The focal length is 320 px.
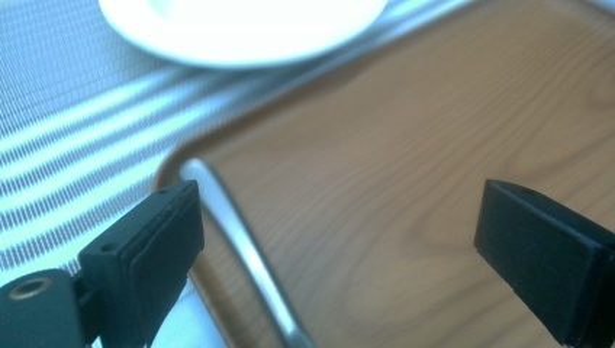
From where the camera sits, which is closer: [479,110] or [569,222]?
[569,222]

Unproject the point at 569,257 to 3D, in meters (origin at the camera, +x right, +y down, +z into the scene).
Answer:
(0.054, 0.017, 0.064)

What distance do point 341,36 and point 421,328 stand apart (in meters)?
0.170

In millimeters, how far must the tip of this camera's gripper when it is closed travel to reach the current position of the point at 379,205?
66

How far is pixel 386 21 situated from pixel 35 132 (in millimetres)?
265

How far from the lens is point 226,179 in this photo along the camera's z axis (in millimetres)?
176

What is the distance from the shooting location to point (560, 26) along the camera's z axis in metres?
0.267

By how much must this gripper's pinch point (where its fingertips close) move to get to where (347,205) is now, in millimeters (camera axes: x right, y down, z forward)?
(12, 9, 58)

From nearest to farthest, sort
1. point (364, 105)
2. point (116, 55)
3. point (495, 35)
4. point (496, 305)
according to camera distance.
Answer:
point (496, 305) → point (364, 105) → point (116, 55) → point (495, 35)

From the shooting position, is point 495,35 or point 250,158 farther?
point 495,35

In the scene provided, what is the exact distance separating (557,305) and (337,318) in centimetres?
9.3

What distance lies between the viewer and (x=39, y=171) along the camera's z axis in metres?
0.178

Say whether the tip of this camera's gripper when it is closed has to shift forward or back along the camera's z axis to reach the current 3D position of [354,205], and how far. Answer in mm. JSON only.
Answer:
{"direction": "forward", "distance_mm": 58}

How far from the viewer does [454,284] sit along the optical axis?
0.152 m

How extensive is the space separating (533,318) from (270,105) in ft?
0.581

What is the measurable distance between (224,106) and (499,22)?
0.240 metres

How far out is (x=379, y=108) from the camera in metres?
0.209

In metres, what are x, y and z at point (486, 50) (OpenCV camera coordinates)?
(0.140, -0.097, 0.245)

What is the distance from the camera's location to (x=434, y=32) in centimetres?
25.1

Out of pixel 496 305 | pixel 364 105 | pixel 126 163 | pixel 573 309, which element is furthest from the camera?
pixel 364 105

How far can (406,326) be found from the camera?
0.464 ft

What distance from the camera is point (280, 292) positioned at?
5.72 inches

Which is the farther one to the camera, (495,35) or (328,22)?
(495,35)

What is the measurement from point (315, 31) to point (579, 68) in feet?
0.672

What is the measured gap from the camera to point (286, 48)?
194 mm

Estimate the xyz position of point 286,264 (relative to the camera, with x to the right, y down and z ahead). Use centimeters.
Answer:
(-1.0, 4.4, 15.4)

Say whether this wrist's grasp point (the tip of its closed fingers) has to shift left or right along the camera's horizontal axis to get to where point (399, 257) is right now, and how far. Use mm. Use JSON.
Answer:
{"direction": "right", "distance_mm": 36}
